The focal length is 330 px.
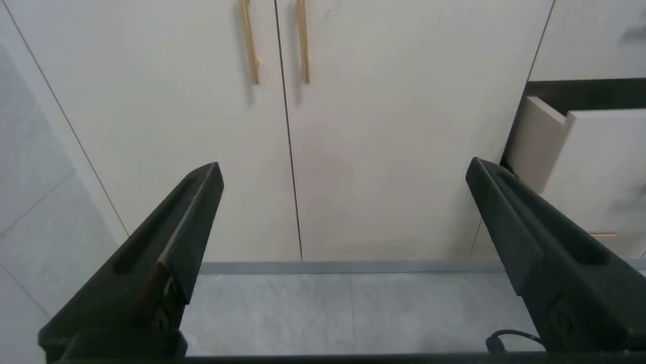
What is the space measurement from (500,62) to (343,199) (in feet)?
1.221

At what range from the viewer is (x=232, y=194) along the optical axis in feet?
2.256

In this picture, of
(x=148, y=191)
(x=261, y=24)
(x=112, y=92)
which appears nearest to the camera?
(x=261, y=24)

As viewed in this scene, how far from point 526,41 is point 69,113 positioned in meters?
0.775

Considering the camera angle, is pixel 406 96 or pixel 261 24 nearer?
pixel 261 24

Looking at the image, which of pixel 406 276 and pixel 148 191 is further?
pixel 406 276

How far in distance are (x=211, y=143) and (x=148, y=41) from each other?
7.43 inches

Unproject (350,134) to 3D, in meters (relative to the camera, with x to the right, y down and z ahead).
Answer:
(0.047, -0.094, 0.608)

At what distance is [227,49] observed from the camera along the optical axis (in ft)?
1.689

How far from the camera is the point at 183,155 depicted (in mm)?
631

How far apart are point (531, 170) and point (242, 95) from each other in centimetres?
51.7

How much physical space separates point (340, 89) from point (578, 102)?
0.411m

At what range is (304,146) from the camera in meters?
0.621

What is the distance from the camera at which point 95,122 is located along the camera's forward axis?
0.590 metres

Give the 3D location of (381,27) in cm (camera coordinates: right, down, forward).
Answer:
(8.4, -23.9, 49.8)

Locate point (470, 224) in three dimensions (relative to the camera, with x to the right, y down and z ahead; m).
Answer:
(0.328, 0.086, 0.745)

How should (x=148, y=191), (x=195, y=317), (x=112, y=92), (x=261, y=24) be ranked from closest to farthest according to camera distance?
(x=261, y=24) → (x=112, y=92) → (x=148, y=191) → (x=195, y=317)

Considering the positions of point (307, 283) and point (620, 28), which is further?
point (307, 283)

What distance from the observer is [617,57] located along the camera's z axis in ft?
1.724

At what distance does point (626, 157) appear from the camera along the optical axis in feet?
1.679

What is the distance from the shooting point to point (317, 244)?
0.781 m

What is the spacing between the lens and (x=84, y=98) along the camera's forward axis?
0.563 m

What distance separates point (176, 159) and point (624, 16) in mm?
769
